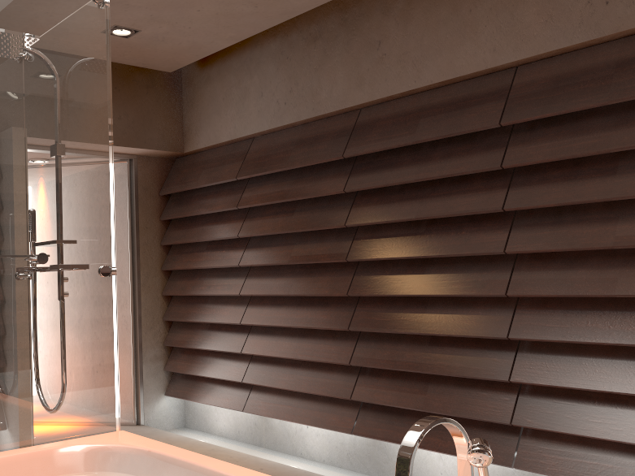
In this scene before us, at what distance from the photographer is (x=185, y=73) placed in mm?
5294

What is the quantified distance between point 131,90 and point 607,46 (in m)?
3.19

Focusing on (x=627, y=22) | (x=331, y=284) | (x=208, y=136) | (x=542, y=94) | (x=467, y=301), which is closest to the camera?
(x=627, y=22)

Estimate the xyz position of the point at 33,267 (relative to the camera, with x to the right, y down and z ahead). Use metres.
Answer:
(-1.01, 0.11, 2.52)

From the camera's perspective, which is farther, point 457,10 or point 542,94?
point 457,10

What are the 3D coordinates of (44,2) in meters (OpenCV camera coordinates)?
(-1.00, -0.86, 2.61)

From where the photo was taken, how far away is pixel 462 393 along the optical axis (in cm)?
345

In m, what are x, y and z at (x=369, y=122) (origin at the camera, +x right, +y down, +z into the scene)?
(0.28, -0.63, 3.98)

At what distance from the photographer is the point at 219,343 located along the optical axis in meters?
4.86

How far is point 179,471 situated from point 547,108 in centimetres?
209

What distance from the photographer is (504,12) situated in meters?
3.35

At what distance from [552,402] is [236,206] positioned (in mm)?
2377

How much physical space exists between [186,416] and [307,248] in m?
2.00

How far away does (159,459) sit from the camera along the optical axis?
232 cm

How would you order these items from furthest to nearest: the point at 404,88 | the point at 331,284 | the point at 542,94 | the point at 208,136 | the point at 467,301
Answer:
the point at 208,136 → the point at 331,284 → the point at 404,88 → the point at 467,301 → the point at 542,94

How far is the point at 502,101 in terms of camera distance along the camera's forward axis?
3.33m

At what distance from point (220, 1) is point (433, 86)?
118 centimetres

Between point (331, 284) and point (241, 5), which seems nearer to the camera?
point (241, 5)

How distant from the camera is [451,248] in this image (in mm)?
3462

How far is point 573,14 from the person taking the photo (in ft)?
10.2

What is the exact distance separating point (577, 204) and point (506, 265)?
0.41m

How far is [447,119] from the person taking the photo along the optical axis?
3.53 m

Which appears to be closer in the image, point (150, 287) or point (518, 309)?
point (518, 309)
